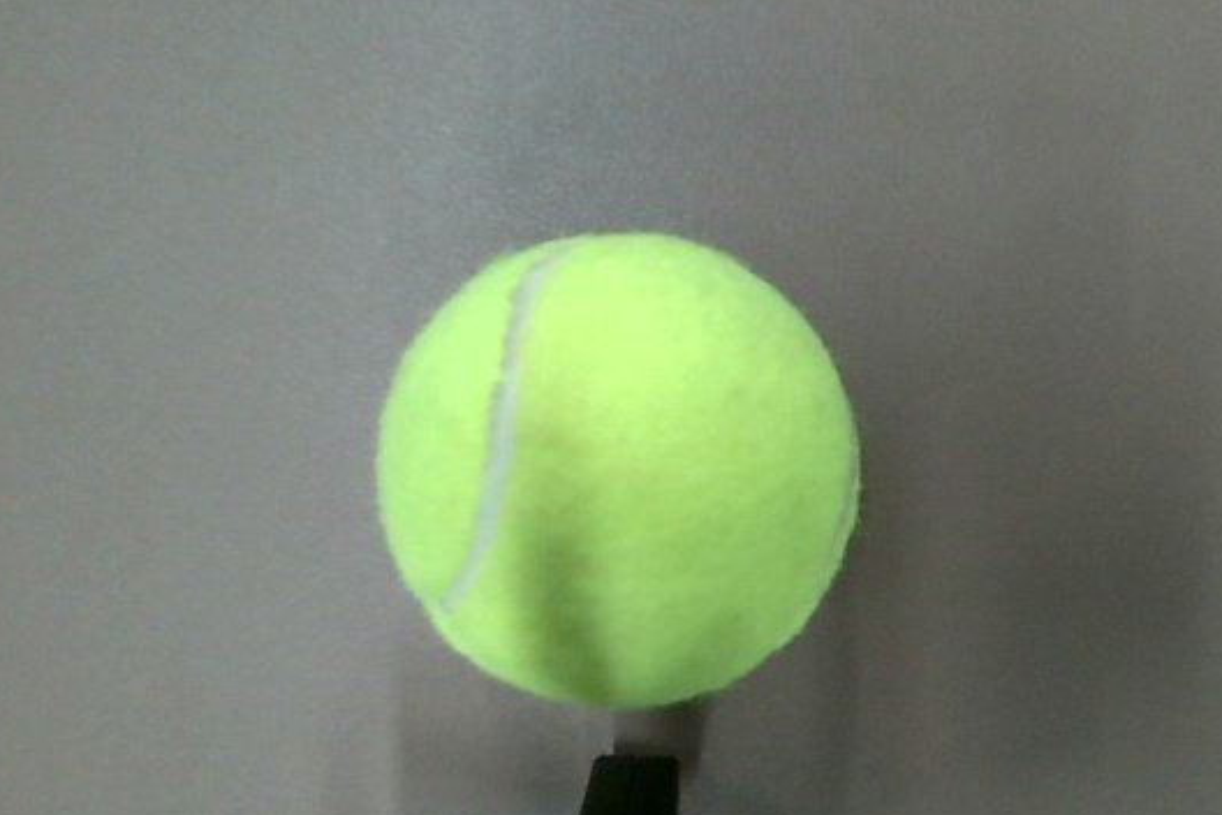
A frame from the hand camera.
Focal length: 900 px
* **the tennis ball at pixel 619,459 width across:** 6.2 centimetres
